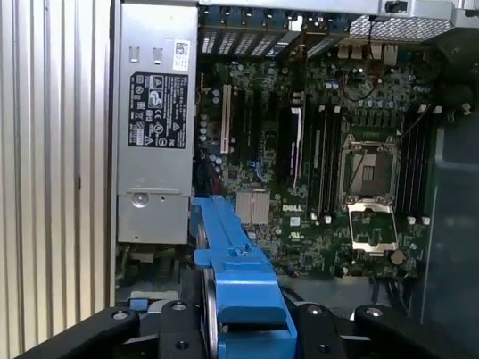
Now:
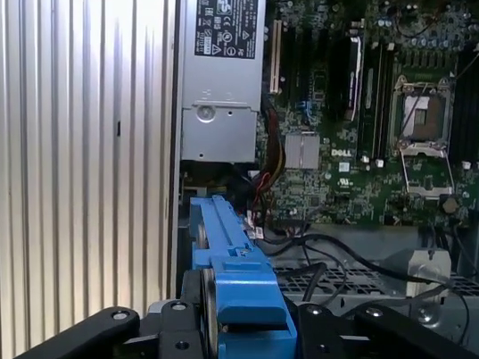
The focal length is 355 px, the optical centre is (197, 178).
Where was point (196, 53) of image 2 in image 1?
[129, 144]
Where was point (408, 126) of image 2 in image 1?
[356, 182]
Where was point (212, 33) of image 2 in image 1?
[144, 125]
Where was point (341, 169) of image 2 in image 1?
[292, 223]
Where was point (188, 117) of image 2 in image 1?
[123, 203]
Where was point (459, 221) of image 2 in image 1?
[406, 273]
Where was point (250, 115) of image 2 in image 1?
[182, 201]
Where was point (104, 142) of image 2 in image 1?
[65, 196]
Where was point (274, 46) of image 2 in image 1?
[224, 109]
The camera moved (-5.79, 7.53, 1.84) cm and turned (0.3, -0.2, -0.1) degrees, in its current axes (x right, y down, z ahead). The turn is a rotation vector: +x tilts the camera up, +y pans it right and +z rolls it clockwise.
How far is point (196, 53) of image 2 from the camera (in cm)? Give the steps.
In image 1: (129, 144)
Lens distortion: small
Corrected for the turn = (129, 144) rotated by (-0.3, 0.2, 0.1) degrees = (130, 146)
Shift in y = 146 - 53 = 93 px
Pixels from centre = 146 - 178 = -32 px
Depth = (focal length * move down - pixels from centre * move ahead) / shift = (355 * 7.53 - (-32) * 1.84) / 93 = (2673.15 - (-58.88)) / 93 = 2732.03 / 93 = 29.4 cm
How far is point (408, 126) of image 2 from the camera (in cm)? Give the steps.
In image 1: (356, 182)
Lens distortion: small
Corrected for the turn = (356, 182) rotated by (-0.3, 0.2, 0.1) degrees = (357, 184)
Shift in y = 184 - 126 = 58 px
Pixels from centre = 184 - 178 = 6 px
Depth = (focal length * move down - pixels from centre * move ahead) / shift = (355 * 7.53 - 6 * 1.84) / 58 = (2673.15 - 11.04) / 58 = 2662.11 / 58 = 45.9 cm
